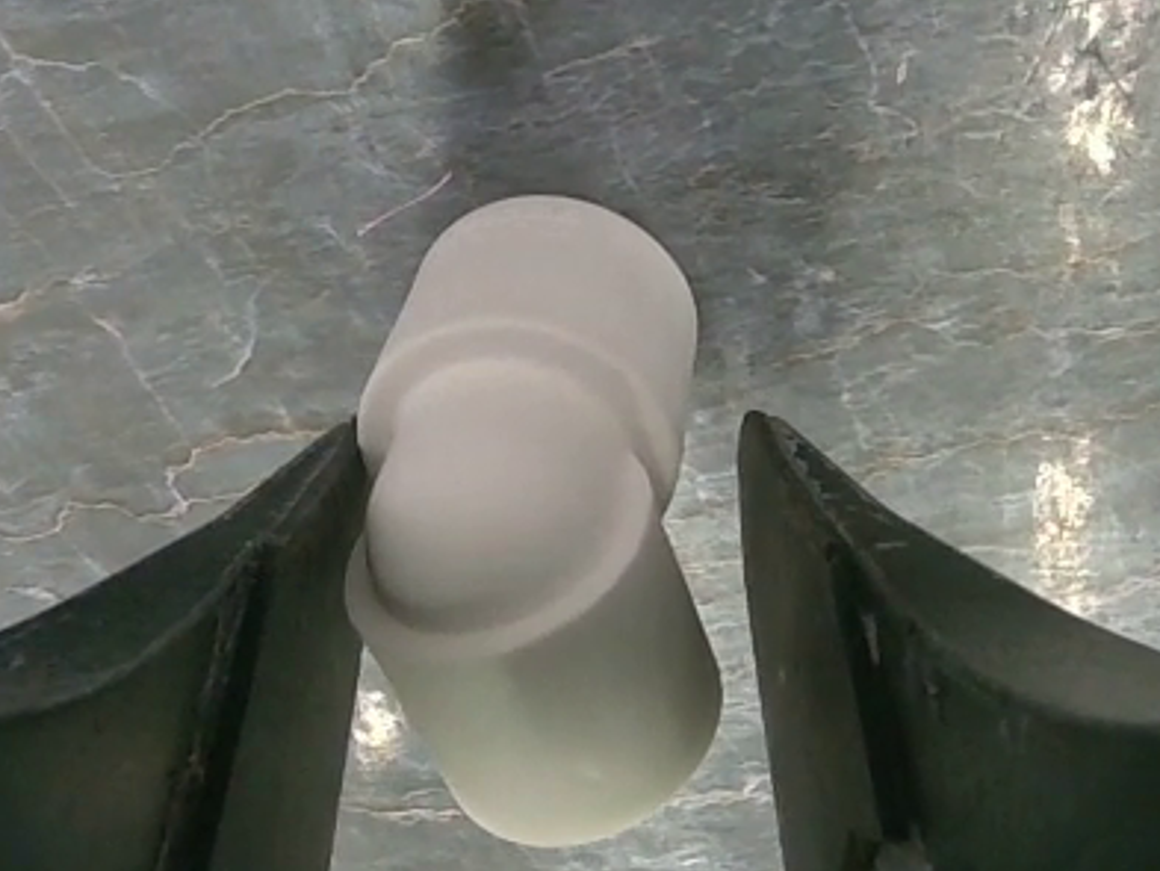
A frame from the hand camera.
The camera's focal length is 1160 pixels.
How far does the camera sit from the white plastic elbow fitting? Answer: roughly 0.108 metres
What does the white plastic elbow fitting measure across? Answer: roughly 0.029 metres
The white plastic elbow fitting — real length? Answer: roughly 0.072 metres
